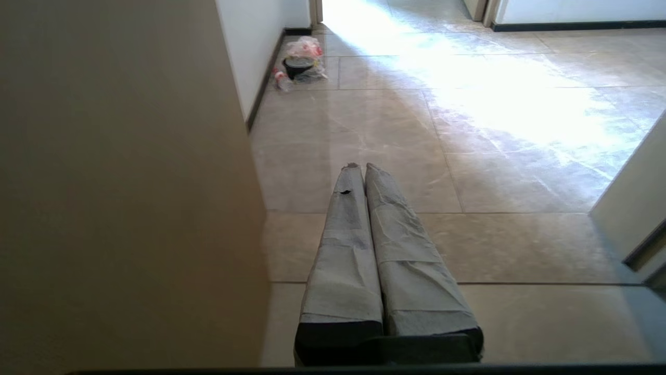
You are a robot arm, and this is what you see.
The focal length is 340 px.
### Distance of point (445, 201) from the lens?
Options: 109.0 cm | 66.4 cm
109.0 cm

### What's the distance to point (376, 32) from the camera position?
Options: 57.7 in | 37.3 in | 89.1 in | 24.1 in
89.1 in

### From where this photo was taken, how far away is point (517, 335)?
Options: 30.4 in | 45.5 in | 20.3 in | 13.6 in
30.4 in

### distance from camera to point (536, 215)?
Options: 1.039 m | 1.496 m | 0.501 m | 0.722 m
1.039 m

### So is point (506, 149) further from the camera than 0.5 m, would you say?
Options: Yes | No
Yes

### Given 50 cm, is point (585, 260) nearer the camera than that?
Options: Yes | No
No

